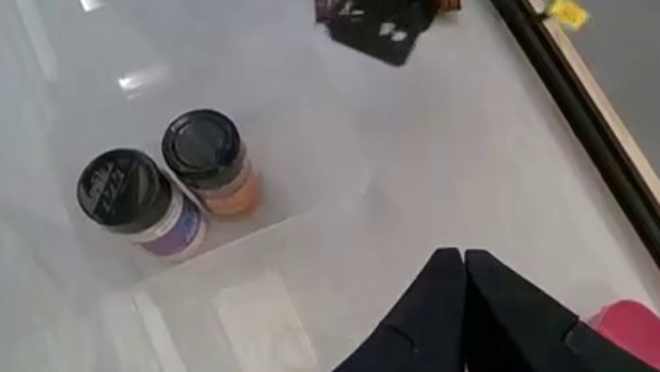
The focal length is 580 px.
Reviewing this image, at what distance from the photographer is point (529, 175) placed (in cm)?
45.3

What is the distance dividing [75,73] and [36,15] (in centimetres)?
6.6

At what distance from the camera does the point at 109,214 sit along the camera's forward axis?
33.6cm

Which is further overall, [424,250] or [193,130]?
[424,250]

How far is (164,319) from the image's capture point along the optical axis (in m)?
0.43

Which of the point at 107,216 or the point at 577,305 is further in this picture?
the point at 577,305

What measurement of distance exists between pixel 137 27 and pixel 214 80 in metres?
0.08

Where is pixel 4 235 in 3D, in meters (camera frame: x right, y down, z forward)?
(-0.230, 0.035, 0.449)

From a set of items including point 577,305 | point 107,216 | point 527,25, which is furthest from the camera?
point 527,25

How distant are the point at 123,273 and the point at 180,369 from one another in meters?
0.08

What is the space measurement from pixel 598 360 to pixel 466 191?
0.40 m

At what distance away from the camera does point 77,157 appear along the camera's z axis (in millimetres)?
466

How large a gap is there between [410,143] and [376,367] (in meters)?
0.41

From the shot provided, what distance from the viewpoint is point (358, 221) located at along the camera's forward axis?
1.461ft

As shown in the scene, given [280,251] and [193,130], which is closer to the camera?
[193,130]

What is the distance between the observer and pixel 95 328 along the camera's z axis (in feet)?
1.40

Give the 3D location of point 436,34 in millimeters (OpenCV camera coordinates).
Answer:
(94, -132, 493)

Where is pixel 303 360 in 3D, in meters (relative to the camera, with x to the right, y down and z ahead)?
(-0.017, 0.123, 0.417)

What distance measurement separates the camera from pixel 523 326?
0.07 metres

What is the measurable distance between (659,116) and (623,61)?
0.575 ft

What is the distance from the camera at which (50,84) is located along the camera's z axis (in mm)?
485

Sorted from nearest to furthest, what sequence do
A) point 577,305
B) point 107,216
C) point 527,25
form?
point 107,216, point 577,305, point 527,25

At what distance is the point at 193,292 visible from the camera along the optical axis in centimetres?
43.3
